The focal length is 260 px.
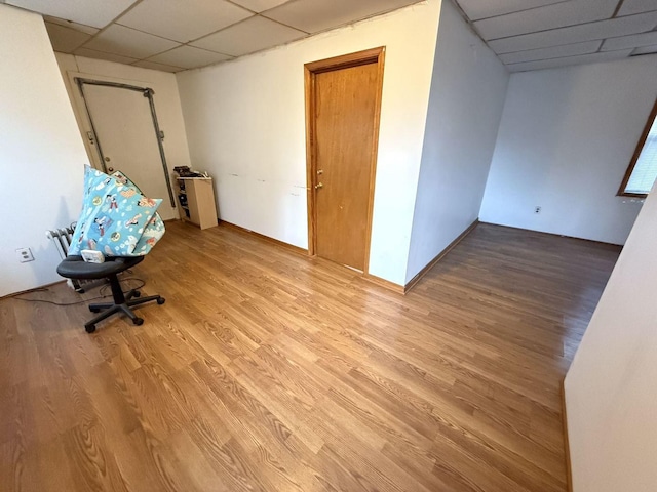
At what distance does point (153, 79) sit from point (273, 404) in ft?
16.1

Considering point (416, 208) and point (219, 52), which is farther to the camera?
point (219, 52)

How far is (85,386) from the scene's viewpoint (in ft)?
5.18

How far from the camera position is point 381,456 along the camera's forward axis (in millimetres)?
1251

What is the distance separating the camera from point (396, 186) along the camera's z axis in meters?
2.34

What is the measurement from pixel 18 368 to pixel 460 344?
10.0 feet

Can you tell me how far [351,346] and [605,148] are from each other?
462 cm

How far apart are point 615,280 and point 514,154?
3737 millimetres

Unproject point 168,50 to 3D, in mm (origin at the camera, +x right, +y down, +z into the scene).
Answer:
(-1908, -2338, 3072)

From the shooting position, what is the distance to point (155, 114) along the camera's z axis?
4.10 meters

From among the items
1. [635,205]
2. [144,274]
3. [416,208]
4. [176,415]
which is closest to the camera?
[176,415]

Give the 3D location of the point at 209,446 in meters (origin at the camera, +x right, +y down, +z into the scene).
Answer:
(-0.59, 1.00, 1.28)

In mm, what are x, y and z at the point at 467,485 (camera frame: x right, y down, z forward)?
(622, 1071, 1148)

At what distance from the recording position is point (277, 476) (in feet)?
3.85

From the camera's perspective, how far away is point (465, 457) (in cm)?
125

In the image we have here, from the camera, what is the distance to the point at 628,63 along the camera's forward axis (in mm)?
3260

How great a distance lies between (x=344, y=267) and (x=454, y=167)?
1.67m

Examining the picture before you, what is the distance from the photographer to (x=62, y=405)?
4.83 feet

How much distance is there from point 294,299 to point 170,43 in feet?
10.2

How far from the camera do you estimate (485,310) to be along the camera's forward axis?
236 cm

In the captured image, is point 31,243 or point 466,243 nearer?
point 31,243

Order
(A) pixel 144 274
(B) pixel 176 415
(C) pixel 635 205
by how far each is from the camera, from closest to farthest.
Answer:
(B) pixel 176 415
(A) pixel 144 274
(C) pixel 635 205

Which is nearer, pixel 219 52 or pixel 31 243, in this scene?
pixel 31 243
